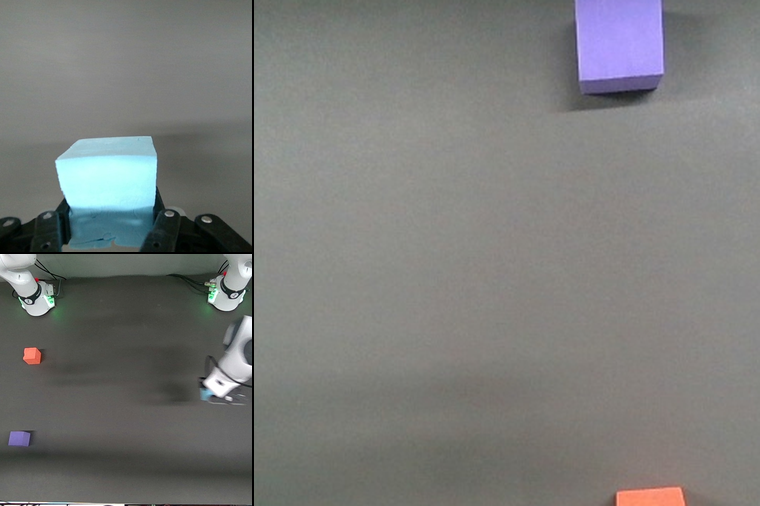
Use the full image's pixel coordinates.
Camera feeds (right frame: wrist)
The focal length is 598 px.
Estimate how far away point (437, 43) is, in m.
0.49
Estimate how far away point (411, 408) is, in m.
0.56
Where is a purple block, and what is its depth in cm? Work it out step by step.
Pixel: (620, 35)
Endpoints: (575, 42), (663, 38)
Size in pixels = √((663 − 575)² + (42 − 38)²) = 88 px
True size ≈ 6.3 cm
Distance = focal length × true size / size in pixels = 598 × 6.3 / 88 = 42.8 cm
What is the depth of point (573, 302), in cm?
52.6
